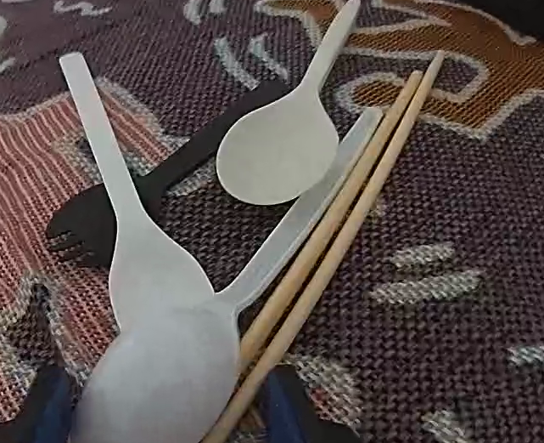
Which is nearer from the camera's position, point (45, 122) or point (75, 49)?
point (45, 122)

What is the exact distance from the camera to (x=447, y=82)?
0.692 ft

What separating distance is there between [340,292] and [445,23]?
0.169m

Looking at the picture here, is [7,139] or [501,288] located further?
[7,139]

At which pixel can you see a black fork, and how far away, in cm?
[86,224], 16.1 cm

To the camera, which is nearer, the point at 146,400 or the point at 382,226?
the point at 146,400

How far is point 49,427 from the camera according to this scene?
9.1 cm

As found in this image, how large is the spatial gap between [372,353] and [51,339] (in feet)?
0.293

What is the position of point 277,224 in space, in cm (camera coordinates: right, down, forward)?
(0.2, 0.1, 16.3)

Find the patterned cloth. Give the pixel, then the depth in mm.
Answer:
(541, 349), 131 mm

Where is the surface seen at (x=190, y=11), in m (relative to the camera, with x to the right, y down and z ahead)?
(-0.039, -0.111, 0.259)

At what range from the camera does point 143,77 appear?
0.221 metres

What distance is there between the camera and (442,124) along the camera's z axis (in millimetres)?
193

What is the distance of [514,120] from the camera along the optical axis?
0.195 m

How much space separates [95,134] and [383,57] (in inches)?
5.06

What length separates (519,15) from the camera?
23.9cm

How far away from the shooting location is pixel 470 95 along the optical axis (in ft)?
0.672

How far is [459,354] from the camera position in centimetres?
13.2

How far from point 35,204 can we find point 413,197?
0.131 m
